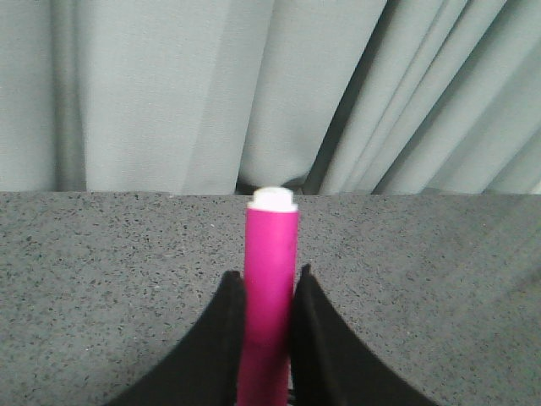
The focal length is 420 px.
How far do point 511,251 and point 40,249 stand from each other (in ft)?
1.537

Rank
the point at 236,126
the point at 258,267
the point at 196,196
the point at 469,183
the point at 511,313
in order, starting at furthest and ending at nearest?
the point at 469,183 → the point at 511,313 → the point at 196,196 → the point at 236,126 → the point at 258,267

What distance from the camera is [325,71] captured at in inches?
14.01

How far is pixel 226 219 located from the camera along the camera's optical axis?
34.9cm

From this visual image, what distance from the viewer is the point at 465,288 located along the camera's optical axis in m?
0.394

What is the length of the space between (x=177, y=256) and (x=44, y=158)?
11.4cm

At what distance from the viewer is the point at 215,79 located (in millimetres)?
271

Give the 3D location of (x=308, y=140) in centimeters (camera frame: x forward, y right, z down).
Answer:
(41.2, 3.8, -4.5)

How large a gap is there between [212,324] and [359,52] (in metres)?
0.313

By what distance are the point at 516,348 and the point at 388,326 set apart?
0.125m

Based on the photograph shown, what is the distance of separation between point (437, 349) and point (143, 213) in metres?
0.251

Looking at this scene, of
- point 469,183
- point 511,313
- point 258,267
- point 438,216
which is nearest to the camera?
point 258,267

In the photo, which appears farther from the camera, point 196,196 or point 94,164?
point 196,196

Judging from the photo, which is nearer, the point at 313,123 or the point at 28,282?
the point at 28,282

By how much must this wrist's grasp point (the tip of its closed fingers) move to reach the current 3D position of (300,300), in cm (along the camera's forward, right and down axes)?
(-1.9, 0.7, -0.6)

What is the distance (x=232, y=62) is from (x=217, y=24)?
0.029 metres

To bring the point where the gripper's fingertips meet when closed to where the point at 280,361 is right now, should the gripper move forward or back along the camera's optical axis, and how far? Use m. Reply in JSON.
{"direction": "back", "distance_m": 0.019}

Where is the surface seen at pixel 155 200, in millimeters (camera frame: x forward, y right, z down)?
(335, -93, 11)

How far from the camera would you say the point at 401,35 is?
34.3cm

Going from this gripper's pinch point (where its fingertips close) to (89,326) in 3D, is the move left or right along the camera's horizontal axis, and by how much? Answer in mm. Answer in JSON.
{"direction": "left", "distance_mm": 105}

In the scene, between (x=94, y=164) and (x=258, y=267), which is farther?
(x=94, y=164)

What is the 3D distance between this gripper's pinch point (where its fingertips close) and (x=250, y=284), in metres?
0.022

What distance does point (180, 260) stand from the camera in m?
0.302

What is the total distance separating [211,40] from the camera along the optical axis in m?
0.252

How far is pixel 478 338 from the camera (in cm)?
35.1

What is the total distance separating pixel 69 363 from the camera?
226 millimetres

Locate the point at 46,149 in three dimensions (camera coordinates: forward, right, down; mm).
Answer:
(287, -154, -25)
